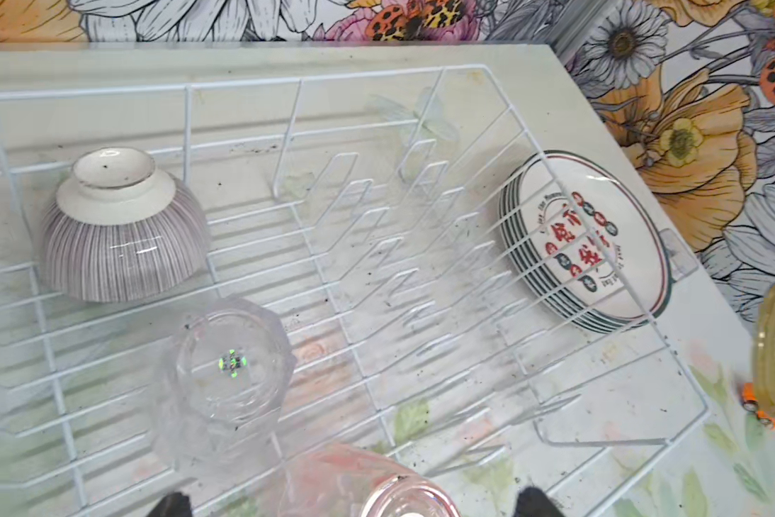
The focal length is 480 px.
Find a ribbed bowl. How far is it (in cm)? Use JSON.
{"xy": [100, 262], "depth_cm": 29.0}
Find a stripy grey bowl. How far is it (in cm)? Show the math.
Pixel: (125, 226)
Edges: (125, 147), (125, 301)
Apparent size = 301 - 147 = 154 px
Physical size ≈ 9.6 cm
Distance = focal length * physical size / apparent size = 480 * 9.6 / 154 = 29.9 cm
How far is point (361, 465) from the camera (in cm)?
26.4
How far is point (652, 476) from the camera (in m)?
0.450
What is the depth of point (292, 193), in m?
0.448
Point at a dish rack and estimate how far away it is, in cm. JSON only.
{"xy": [346, 176], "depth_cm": 47.9}
